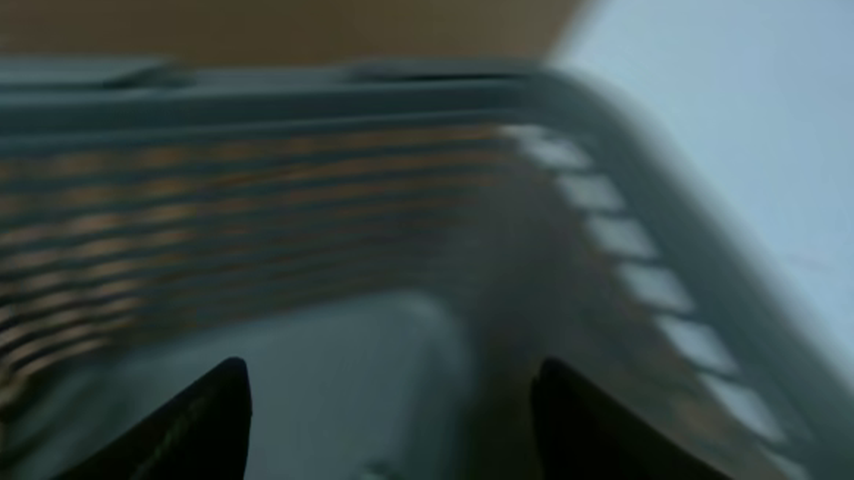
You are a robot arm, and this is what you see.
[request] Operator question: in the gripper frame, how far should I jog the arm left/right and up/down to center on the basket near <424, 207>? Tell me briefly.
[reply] You'd move 3 cm to the right and 9 cm down.
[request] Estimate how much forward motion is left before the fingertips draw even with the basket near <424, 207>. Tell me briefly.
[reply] Looks like 27 cm.
